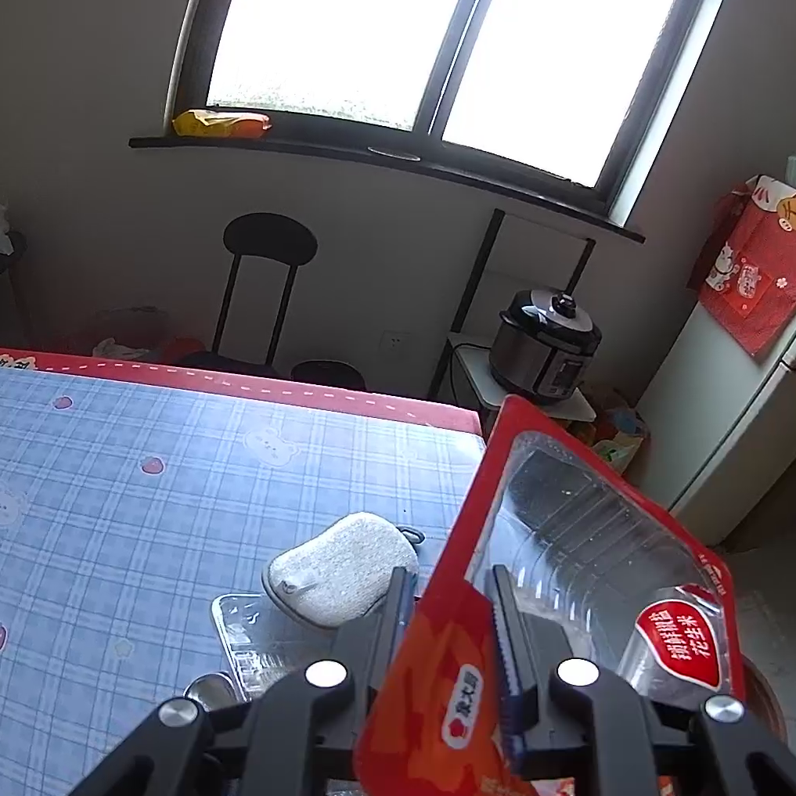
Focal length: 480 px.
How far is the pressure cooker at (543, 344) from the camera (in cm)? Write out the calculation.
Real size ≈ 26.0 cm
Endpoints: (501, 325), (587, 365)
Size in pixels = √((587 − 501)² + (365 − 325)²) = 95 px
Depth = focal length × real size ÷ size in pixels = 480 × 26.0 ÷ 95 = 131.4 cm
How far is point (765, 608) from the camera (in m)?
1.674
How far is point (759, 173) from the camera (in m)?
1.269
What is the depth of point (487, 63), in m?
1.040
